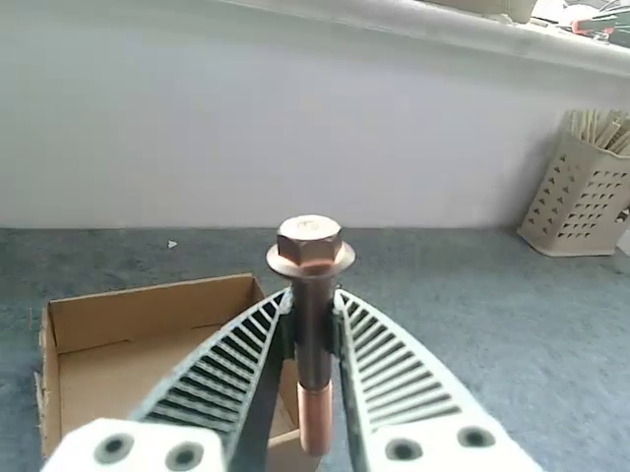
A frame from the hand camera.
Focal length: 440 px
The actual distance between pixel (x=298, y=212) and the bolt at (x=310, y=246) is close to 43.5 centimetres.
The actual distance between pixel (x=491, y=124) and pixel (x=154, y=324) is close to 44.4 centimetres.
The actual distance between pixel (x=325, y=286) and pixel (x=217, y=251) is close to 38.3 centimetres.
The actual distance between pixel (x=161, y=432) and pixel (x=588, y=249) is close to 68.9 centimetres.
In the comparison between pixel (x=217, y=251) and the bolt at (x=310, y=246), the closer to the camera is the bolt at (x=310, y=246).
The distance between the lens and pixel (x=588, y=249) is 62.8 centimetres.
